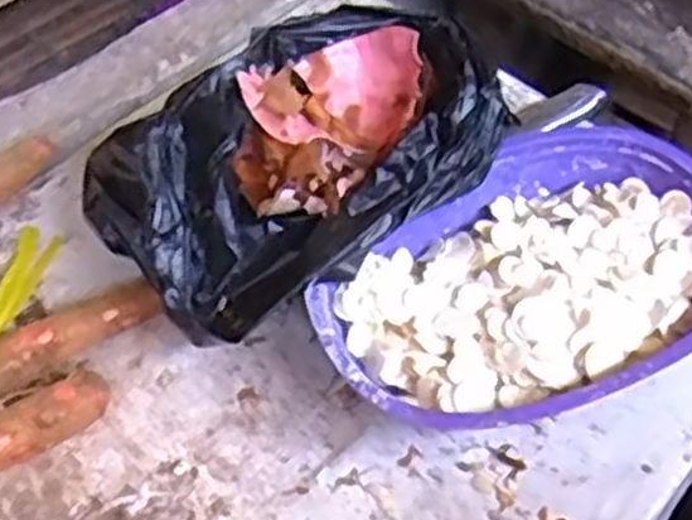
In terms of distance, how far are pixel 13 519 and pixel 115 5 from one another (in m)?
1.40

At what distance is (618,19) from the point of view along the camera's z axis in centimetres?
88.0

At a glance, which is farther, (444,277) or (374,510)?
(444,277)

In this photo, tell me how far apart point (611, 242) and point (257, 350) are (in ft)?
0.87

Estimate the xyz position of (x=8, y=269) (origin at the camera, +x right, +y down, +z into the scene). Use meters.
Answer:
(-0.258, 0.008, 0.768)

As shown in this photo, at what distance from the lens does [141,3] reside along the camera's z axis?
6.146ft

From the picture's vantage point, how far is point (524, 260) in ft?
2.18

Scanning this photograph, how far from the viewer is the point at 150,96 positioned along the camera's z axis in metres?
0.89

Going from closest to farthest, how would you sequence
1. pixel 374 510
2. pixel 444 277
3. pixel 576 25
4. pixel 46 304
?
pixel 374 510 → pixel 444 277 → pixel 46 304 → pixel 576 25

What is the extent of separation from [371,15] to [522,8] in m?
0.25

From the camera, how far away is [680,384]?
0.66 metres

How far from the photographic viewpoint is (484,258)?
68.0cm

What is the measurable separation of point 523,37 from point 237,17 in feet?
0.97

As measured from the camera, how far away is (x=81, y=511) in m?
0.64

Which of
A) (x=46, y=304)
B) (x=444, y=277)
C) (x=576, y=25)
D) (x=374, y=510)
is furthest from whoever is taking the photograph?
(x=576, y=25)

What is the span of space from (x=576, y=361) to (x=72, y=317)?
1.146ft

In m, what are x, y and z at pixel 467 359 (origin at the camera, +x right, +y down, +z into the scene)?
(0.079, 0.065, 0.625)

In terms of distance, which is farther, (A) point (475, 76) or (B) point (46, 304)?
(B) point (46, 304)

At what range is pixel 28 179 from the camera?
80.6 cm

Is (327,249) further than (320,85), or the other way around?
(320,85)

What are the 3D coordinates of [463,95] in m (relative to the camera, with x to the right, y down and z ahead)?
(0.081, -0.114, 0.664)

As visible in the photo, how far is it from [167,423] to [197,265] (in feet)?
0.37

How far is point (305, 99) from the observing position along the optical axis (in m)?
0.70
